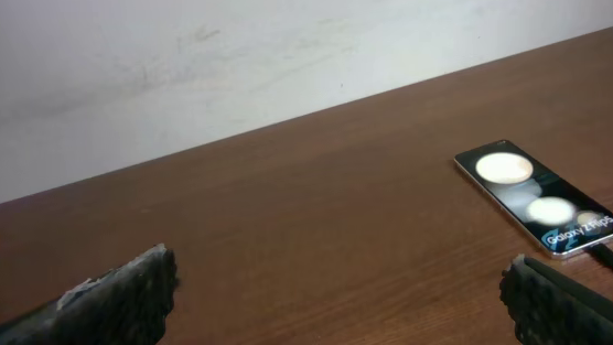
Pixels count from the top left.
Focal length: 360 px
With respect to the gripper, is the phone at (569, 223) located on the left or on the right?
Relative to the gripper, the phone is on the right.
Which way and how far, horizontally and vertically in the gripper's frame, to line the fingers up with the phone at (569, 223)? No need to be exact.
To center the phone at (569, 223) on the tool axis, the gripper moves 188 mm right and 118 mm down.
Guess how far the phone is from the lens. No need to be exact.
The camera is separated from the phone by 301 mm.
